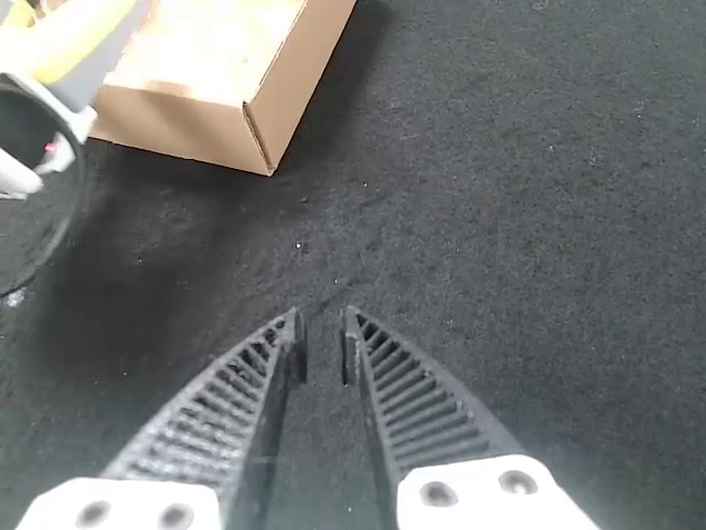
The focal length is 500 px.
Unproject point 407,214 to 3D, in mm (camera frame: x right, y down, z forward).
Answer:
(22, -25, 245)

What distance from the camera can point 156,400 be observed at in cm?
21.9

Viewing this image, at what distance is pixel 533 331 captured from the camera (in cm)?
21.0

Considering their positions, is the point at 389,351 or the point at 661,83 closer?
the point at 389,351

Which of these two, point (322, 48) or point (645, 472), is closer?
point (645, 472)

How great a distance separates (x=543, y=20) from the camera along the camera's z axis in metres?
0.298

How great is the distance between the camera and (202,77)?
0.971 feet

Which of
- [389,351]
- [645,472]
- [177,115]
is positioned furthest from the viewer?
[177,115]

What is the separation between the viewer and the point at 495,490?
0.258 feet

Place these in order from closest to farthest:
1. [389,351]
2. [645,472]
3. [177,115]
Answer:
[389,351], [645,472], [177,115]

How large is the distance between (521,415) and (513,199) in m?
0.102

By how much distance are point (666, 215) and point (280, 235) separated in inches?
7.09

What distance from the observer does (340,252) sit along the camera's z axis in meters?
0.240

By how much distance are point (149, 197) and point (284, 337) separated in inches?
7.33

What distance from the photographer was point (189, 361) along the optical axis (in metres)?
0.224

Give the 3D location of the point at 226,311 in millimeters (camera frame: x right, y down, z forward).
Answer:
(-63, 22, 233)

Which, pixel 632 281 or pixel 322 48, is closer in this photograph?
pixel 632 281

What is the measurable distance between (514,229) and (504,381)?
0.073 meters

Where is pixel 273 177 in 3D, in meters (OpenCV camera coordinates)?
(-0.048, -0.048, 0.269)

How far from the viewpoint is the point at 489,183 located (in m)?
0.247

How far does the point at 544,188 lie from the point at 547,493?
0.189 metres

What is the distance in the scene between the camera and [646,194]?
9.15 inches

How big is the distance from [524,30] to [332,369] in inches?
8.97
